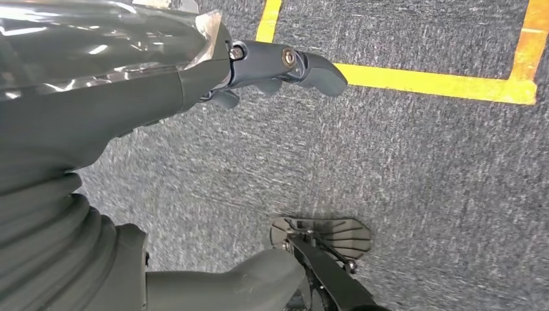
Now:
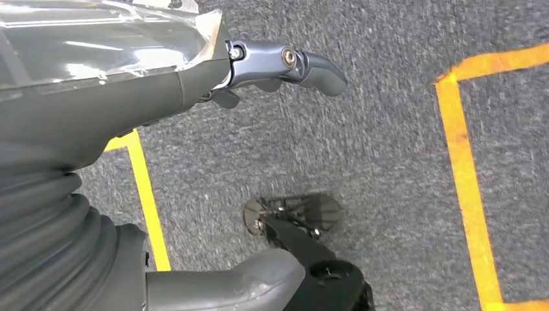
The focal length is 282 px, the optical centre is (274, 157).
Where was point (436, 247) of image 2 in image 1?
[475, 290]
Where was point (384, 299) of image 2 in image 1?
out of view
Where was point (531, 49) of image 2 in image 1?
out of view
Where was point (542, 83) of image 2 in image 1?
out of view
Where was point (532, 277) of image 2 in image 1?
out of view
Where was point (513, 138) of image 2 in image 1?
out of view
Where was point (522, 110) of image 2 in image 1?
out of view
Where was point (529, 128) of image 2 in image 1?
out of view
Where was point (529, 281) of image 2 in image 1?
out of view
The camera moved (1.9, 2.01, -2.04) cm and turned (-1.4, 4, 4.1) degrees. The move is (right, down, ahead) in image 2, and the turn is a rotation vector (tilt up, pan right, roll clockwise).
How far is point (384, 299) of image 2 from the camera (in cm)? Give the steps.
Same point in image 1: out of view, so can't triangulate
Estimated depth ≈ 52.7 cm
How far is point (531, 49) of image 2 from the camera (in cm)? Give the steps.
Same point in image 1: out of view, so can't triangulate
Estimated depth ≈ 45.0 cm
